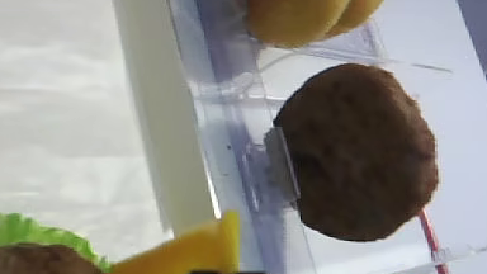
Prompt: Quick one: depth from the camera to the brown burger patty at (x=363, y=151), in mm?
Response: 304 millimetres from the camera.

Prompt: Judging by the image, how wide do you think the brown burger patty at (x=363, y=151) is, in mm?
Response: Around 74 millimetres across.

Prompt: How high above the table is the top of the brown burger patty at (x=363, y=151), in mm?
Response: Its top is 91 millimetres up.

